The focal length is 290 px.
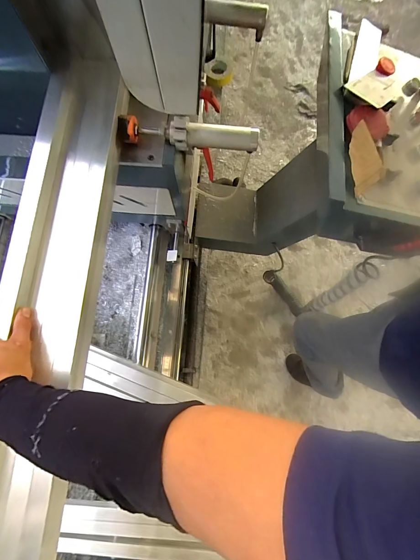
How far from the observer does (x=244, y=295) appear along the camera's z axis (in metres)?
1.351

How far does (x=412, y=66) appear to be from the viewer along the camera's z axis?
2.029ft

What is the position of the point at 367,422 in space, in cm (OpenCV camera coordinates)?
(69.0, 62.6, 125.6)

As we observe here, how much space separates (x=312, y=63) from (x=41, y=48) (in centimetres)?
196.7

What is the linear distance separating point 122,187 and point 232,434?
1.815 ft

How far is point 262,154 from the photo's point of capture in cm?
155.8

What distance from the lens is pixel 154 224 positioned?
0.777 meters

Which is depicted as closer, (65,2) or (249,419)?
(249,419)

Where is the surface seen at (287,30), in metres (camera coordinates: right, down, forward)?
(0.534, -1.709, 1.964)

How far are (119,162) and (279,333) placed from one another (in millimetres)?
1068

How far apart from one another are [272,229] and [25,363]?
698 mm

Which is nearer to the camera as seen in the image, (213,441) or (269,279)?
(213,441)

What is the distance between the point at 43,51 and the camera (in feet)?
1.390

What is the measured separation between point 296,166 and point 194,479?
830 millimetres

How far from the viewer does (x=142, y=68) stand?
321 millimetres

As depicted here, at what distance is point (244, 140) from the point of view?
48.5 centimetres

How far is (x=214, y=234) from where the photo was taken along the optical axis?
0.947 m

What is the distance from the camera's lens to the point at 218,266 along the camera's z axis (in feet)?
4.571

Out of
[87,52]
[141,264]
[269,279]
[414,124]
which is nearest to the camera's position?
[87,52]

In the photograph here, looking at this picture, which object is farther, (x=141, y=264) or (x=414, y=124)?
(x=141, y=264)

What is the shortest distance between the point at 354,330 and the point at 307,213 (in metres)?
0.308

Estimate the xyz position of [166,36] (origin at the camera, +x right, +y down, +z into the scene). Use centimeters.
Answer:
(-4.3, -23.8, 28.1)

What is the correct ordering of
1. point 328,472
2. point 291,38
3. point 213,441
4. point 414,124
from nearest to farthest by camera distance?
point 328,472 → point 213,441 → point 414,124 → point 291,38
